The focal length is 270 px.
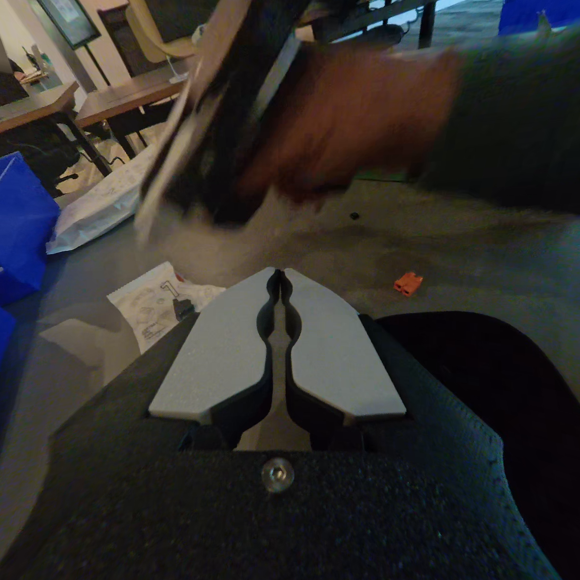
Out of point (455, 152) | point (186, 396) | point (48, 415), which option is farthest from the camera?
point (48, 415)

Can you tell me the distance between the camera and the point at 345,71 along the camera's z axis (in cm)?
12.9

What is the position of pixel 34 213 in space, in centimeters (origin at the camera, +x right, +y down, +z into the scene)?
(-40.3, -12.0, 41.1)

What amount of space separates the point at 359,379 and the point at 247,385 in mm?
30

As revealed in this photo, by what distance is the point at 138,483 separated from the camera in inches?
1.84

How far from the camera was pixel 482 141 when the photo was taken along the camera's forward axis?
139 millimetres

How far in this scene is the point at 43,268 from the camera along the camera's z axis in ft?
1.23

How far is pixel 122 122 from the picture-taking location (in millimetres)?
1462

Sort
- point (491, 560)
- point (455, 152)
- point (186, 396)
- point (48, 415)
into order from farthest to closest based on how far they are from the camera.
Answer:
point (48, 415)
point (455, 152)
point (186, 396)
point (491, 560)

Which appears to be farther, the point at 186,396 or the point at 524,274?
the point at 524,274

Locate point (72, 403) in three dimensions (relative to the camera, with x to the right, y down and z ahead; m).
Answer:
(-0.191, 0.100, 0.230)

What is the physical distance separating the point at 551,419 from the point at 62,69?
208.65 inches

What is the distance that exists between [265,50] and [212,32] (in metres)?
0.05

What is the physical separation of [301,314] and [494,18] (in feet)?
17.48

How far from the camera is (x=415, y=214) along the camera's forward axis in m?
0.30

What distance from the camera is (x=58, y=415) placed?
225 mm

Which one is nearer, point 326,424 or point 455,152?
point 326,424

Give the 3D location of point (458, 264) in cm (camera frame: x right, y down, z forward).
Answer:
(15.2, -2.3, 24.8)

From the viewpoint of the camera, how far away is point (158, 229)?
152 mm

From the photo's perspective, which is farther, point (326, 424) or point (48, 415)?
point (48, 415)

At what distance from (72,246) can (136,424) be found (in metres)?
0.45

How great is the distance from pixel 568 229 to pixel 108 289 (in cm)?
48.2

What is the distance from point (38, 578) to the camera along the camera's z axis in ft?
0.12
